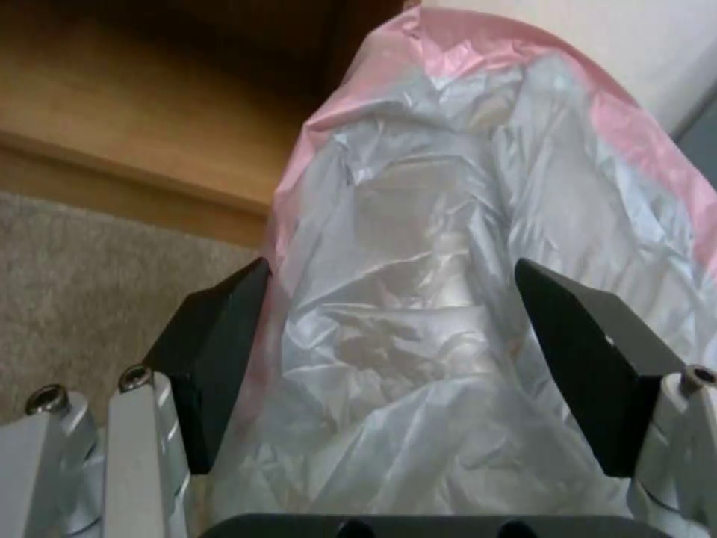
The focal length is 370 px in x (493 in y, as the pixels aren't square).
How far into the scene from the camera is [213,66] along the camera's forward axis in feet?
1.578

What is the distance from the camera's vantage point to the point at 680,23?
2.293 ft

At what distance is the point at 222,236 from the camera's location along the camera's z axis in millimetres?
431

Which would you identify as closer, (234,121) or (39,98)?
(39,98)

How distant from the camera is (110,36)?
1.410 ft

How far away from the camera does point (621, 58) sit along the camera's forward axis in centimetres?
72.5

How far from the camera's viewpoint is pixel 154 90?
416 millimetres

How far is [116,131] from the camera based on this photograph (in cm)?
36.8

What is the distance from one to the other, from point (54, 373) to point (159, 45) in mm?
321

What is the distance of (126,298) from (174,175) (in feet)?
0.339

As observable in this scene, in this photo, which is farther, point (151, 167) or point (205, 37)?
point (205, 37)

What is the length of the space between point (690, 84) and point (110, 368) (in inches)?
43.88

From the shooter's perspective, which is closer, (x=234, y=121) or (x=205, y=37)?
(x=234, y=121)

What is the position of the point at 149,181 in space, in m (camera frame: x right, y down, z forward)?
(-0.213, -0.067, 0.369)

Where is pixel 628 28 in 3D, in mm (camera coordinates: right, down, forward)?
(516, -346, 689)

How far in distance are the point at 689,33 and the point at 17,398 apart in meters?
1.106

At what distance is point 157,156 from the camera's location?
0.374 m

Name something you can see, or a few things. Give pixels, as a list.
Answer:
- bag (449, 299)
